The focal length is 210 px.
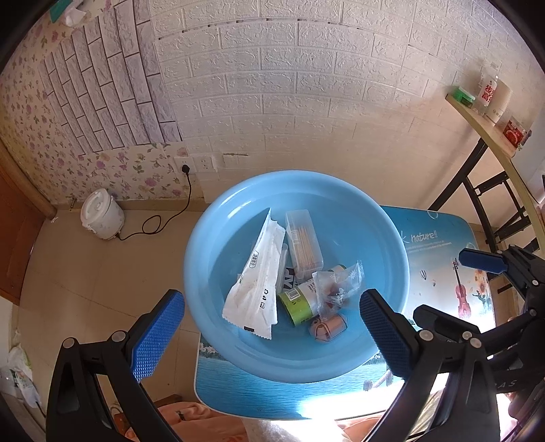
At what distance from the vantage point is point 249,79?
469mm

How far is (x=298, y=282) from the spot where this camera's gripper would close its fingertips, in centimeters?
16.3

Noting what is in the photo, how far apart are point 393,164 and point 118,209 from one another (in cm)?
135.2

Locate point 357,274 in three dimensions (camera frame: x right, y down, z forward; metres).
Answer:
(0.096, 0.050, 0.217)

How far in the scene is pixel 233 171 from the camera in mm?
789

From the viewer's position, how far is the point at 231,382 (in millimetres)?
218

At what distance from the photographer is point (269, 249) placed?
0.258m

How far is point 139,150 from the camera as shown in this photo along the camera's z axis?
2.256 feet

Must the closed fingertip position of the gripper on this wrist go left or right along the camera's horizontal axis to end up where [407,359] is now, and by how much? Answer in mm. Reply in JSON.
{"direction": "right", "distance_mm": 53}

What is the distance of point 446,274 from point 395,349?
1.163 feet

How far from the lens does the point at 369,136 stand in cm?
59.6

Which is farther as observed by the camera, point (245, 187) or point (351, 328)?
point (245, 187)

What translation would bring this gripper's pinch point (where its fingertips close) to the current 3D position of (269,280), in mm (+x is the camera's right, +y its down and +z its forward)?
(-3, 18, 89)

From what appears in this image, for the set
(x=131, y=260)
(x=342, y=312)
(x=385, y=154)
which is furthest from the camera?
(x=131, y=260)

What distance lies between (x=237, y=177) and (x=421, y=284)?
73.2 centimetres

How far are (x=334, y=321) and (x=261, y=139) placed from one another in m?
0.606

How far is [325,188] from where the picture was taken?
0.279 meters

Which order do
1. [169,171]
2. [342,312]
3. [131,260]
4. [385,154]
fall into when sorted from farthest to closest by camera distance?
[131,260], [169,171], [385,154], [342,312]

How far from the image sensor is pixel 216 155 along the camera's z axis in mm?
723

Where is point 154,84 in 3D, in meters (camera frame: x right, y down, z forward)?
(-0.367, -0.453, 0.455)

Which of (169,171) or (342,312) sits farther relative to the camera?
(169,171)

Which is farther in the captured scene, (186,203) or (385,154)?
(186,203)

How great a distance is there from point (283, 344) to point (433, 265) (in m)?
0.303

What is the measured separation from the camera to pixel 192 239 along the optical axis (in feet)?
0.730

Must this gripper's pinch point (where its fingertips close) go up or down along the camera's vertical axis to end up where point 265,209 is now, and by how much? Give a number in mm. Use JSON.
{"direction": "up", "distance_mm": 65}

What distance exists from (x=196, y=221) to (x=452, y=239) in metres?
1.028

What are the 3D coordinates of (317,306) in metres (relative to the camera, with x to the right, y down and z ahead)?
(0.053, 0.088, 0.229)
